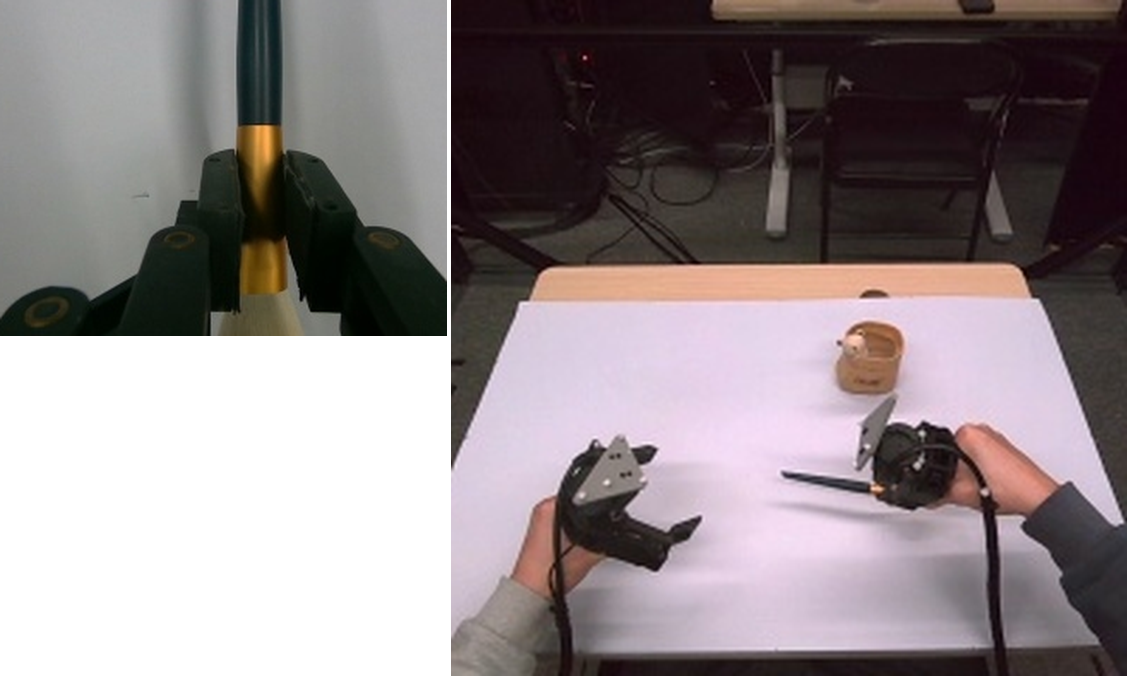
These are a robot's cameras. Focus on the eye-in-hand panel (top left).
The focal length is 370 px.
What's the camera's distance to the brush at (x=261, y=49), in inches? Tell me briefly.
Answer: Looking through the camera, the brush at (x=261, y=49) is about 3.2 inches away.
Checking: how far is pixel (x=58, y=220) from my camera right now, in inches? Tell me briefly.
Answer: From the lens, pixel (x=58, y=220) is about 5.4 inches away.
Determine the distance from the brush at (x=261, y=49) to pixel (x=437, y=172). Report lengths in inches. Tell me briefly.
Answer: As the crow flies, the brush at (x=261, y=49) to pixel (x=437, y=172) is 4.5 inches.
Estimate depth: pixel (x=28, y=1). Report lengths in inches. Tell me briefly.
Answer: The z-distance from the camera to pixel (x=28, y=1) is 5.3 inches.
